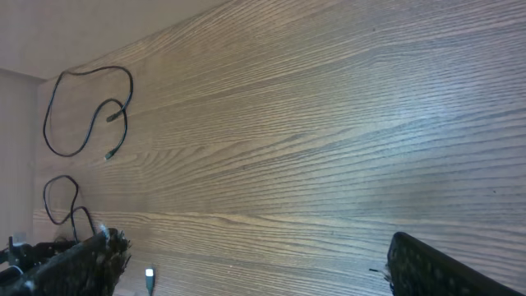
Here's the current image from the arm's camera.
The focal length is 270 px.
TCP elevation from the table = 288 mm
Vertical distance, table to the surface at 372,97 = 0 mm
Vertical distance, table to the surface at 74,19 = 111 mm
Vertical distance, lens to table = 374 mm
